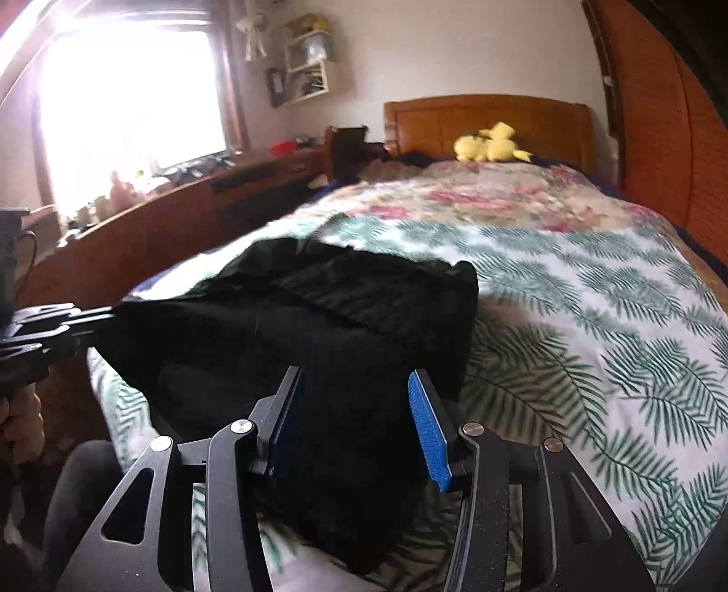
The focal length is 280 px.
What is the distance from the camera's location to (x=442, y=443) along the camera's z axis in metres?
0.071

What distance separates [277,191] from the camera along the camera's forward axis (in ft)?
5.297

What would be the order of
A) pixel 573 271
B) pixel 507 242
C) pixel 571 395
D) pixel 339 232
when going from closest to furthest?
pixel 571 395, pixel 573 271, pixel 507 242, pixel 339 232

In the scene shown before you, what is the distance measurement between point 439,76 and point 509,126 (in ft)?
2.127

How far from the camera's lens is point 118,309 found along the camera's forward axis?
0.464ft

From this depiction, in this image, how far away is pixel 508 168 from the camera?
1.231 metres

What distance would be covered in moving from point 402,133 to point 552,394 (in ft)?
6.507

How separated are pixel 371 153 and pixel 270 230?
1.133 metres

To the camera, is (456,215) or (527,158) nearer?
(456,215)

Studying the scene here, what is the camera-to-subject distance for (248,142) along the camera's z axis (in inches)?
69.04

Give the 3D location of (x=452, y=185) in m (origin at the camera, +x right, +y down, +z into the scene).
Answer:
(0.454, -0.555, 1.196)

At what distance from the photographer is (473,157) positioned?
1393 millimetres

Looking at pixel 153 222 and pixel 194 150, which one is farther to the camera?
pixel 194 150

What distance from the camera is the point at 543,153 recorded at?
1289 millimetres

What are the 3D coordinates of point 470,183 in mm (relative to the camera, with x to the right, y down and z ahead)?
(563, -585, 1211)

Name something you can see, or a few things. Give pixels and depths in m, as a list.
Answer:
- wooden headboard [455,114]: 1.483 m
- leafy bedspread [592,310]: 0.294 m

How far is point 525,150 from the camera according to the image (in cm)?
134.3

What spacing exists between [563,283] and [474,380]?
27.2cm
